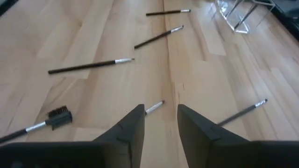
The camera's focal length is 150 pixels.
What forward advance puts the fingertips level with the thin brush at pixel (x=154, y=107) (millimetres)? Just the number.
108

